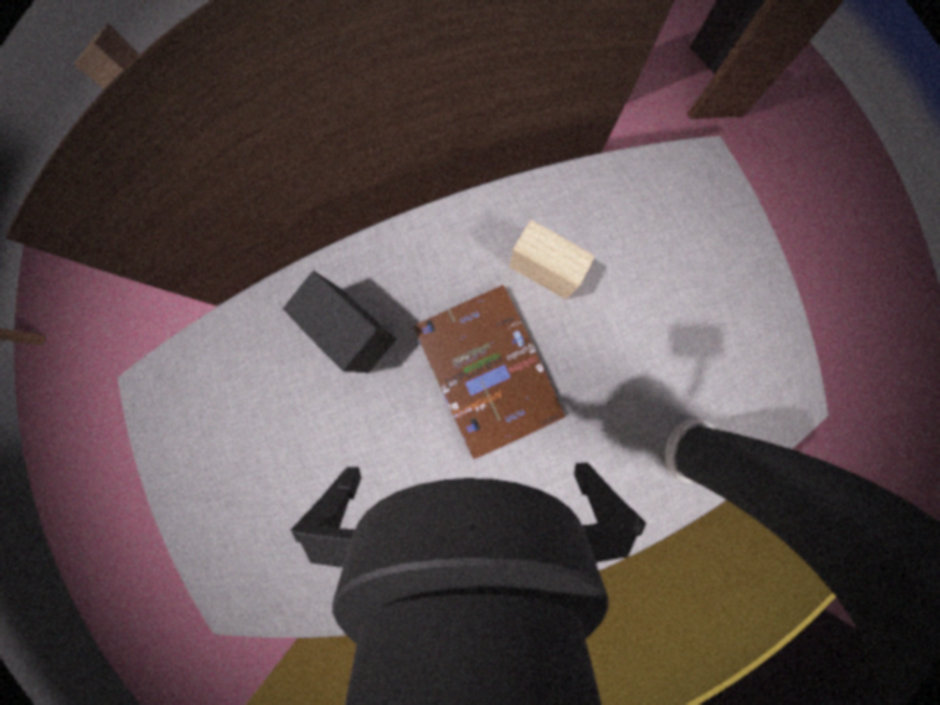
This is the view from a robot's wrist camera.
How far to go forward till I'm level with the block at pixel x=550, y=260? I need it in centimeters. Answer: Around 26.0 cm forward.
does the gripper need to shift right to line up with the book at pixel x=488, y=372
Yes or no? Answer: Yes.
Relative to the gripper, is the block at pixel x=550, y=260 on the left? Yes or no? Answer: No.
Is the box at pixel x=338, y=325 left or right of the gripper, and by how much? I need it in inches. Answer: Looks like 5.4 in to the left.
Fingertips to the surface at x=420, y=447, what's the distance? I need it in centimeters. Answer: 28.9 cm from the fingertips.
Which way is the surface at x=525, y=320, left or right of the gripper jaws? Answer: Going by the photo, right.
